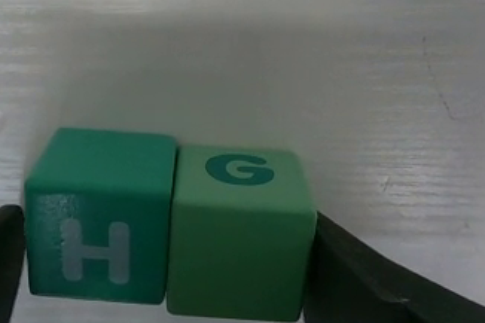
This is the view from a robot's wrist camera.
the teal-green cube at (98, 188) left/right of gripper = Left.
